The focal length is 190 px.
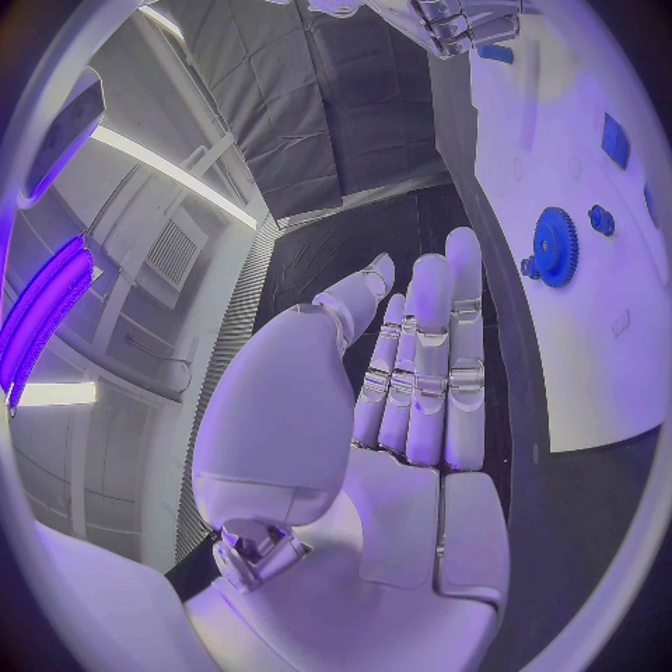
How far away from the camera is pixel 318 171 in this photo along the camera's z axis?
3.535ft

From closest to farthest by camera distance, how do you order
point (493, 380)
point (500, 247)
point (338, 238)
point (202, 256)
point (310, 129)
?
point (500, 247) → point (493, 380) → point (310, 129) → point (338, 238) → point (202, 256)

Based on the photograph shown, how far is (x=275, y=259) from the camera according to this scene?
1.466 meters

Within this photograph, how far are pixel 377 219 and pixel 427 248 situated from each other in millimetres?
396

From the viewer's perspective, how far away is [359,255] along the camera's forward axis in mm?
1073

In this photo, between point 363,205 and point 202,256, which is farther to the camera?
point 202,256

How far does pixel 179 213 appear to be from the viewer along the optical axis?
143.7 centimetres

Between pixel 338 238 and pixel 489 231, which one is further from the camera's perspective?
pixel 338 238

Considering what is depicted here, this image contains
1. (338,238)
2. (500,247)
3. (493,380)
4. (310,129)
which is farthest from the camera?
(338,238)

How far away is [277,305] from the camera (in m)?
1.246

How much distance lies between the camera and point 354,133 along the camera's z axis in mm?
884

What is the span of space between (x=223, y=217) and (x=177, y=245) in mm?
751

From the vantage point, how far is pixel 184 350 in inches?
63.77

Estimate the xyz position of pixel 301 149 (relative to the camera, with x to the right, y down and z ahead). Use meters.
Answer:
(-0.235, -0.942, 0.954)

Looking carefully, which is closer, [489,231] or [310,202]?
[489,231]

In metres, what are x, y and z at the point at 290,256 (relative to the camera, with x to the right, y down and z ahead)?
(-0.373, -0.496, 1.380)

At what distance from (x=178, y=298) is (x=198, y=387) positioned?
0.912 metres

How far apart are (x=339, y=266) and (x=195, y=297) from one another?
1805 millimetres

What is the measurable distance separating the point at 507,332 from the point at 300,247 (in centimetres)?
137.5

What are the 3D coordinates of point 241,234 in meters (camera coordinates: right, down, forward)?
(-1.161, -0.984, 1.967)

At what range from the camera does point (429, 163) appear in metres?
0.953

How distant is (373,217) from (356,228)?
12.5cm

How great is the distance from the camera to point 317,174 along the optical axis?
109.4cm
